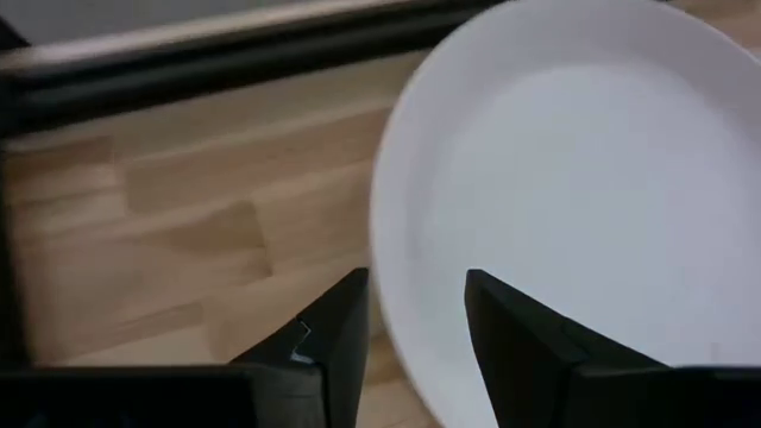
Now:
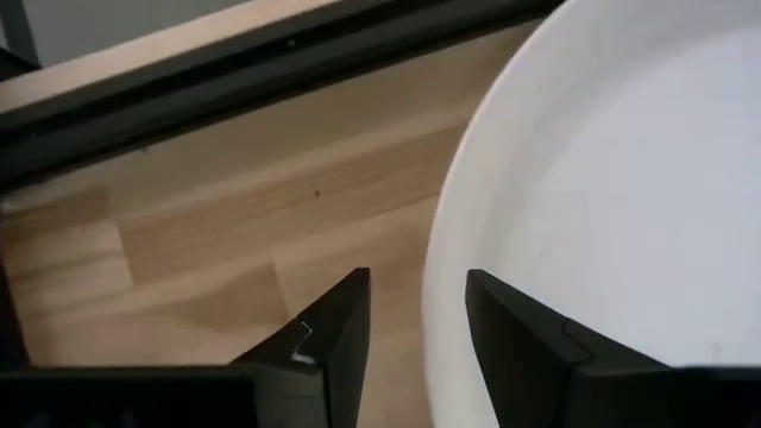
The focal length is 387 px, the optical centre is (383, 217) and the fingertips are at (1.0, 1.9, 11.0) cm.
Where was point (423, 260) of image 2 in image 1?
[368, 215]
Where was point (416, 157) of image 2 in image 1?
[355, 130]
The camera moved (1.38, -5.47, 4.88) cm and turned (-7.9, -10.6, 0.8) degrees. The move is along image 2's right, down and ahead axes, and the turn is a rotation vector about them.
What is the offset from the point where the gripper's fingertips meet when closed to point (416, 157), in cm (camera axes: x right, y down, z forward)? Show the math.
Match in image 1: (355, 130)
Lens distortion: small
Without the rotation = (355, 130) rotated by (7.9, 10.6, -0.8) degrees = (426, 71)
Parallax in y = 71 - 157 = -86 px
Pixels from centre = 71 - 217 = -146 px
Depth = (focal length * move down - pixels from centre * move ahead) / parallax = (387 * (-5.47) - (-146) * 4.88) / (-86) = (-2116.89 - (-712.48)) / (-86) = -1404.41 / (-86) = 16.3 cm
Right of the camera = (x - centre x) * depth / focal length = (416 - 383) * 16.3 / 387 = 1.4 cm
Down from the camera = (y - centre y) * depth / focal length = (157 - 217) * 16.3 / 387 = -2.5 cm
From the fingertips = (right, down, depth) - fingertips = (1.4, -2.5, 16.3) - (1.0, 1.9, 11.0) = (0.4, -4.4, 5.3) cm
Between the fingers? no
